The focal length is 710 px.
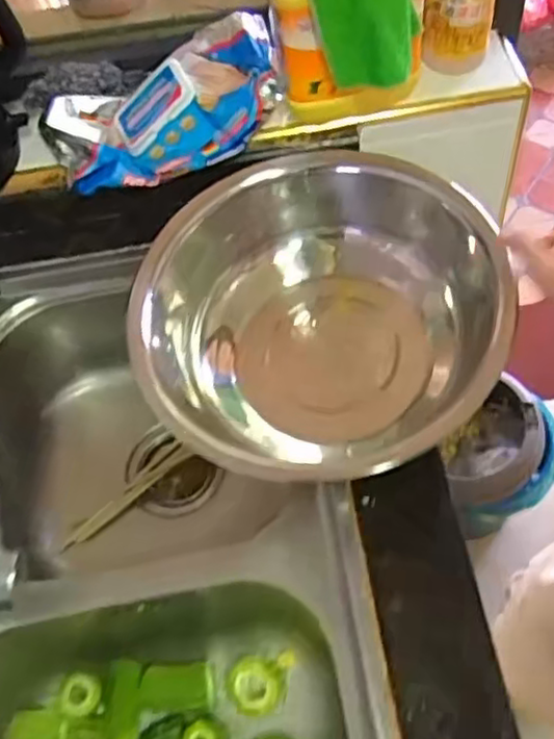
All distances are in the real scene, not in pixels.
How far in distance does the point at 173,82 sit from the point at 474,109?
0.331 metres

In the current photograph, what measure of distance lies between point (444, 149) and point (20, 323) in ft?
1.659

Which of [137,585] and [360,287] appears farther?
[360,287]

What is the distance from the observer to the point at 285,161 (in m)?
0.656

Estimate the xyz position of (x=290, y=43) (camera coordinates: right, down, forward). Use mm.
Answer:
(12, -309, 646)

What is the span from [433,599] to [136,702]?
30.0 cm

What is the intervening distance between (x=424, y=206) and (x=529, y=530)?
1.101 metres

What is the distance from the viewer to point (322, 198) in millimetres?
669

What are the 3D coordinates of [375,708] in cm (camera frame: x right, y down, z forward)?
(7.3, 24.2, 53.9)

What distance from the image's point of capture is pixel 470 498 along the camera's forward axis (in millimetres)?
1085

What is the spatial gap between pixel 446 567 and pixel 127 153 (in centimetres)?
49.4

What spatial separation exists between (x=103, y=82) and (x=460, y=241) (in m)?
0.427

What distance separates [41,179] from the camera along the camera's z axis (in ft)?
2.466

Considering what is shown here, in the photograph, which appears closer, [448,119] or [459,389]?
[459,389]

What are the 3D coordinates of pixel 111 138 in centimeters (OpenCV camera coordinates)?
(-17.4, -24.4, 74.8)

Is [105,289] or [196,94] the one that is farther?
[105,289]

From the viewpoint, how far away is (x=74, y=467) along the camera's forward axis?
0.890 meters

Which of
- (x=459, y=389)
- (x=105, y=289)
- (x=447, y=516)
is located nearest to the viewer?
(x=459, y=389)

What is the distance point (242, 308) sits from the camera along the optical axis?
0.671 metres

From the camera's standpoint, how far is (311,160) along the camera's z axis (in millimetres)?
657

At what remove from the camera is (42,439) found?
859mm

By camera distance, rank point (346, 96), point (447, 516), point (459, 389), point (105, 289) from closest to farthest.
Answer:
point (459, 389)
point (447, 516)
point (346, 96)
point (105, 289)

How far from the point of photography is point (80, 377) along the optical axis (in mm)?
847
